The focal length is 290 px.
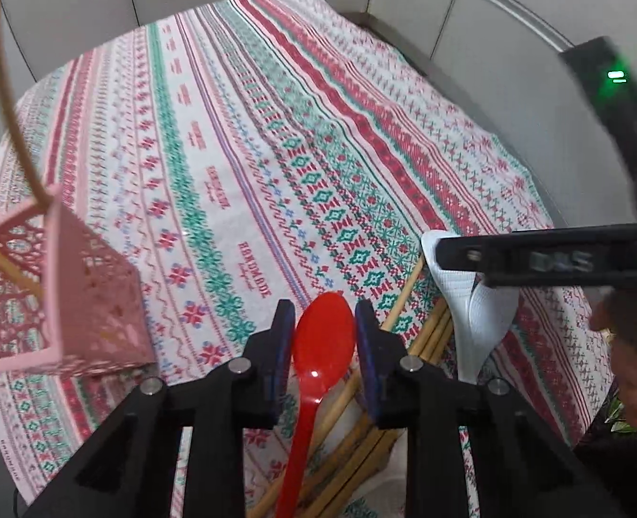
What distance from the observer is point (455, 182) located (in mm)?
234

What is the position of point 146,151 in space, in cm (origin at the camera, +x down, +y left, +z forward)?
(-9.3, 15.5, 21.7)

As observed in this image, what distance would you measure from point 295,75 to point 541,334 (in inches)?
13.83

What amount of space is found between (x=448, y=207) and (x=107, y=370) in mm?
275

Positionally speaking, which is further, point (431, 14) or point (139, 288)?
point (431, 14)

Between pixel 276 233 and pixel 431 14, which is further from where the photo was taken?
pixel 431 14

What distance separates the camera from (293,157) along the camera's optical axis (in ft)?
0.732

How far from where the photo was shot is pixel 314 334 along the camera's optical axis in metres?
0.116

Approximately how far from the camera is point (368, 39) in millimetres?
313

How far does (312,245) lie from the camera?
0.653 feet

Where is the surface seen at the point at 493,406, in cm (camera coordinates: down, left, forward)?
(3.8, -4.3, 5.7)

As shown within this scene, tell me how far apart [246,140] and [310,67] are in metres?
0.133

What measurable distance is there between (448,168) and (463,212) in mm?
46

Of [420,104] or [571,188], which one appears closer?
[420,104]

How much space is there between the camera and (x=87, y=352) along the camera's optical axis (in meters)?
0.087

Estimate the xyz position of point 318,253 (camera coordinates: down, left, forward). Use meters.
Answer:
(-0.004, 0.000, 0.198)

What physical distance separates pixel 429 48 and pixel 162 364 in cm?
102.9

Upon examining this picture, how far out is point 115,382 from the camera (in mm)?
148

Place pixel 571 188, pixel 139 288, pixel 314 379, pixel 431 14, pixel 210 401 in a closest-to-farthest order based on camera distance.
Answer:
pixel 210 401 → pixel 314 379 → pixel 139 288 → pixel 571 188 → pixel 431 14

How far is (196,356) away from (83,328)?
8.4 centimetres

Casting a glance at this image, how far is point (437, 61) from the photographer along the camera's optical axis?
28.18 inches

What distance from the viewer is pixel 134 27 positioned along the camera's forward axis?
0.516m

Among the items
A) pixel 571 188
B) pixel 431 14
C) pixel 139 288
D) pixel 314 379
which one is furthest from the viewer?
pixel 431 14
